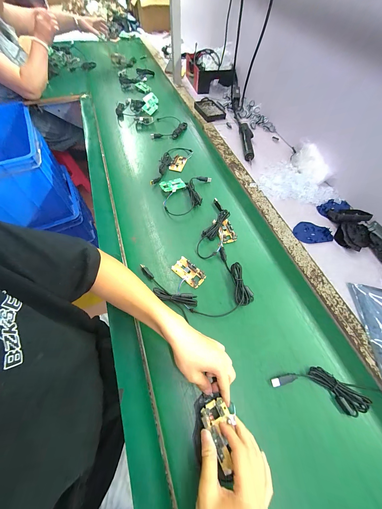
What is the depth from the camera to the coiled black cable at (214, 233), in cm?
52.1
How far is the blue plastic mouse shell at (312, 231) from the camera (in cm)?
54.2
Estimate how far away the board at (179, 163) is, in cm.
66.6
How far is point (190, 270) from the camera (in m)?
0.446
